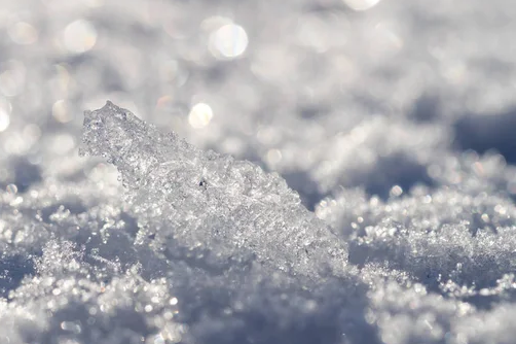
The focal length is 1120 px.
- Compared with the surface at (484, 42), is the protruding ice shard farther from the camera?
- No.
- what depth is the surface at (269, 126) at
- Roughly 20.4 cm.
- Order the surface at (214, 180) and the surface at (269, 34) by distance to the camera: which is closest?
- The surface at (214, 180) is closest.
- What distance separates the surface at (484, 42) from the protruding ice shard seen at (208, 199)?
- Roughly 8.2 cm.
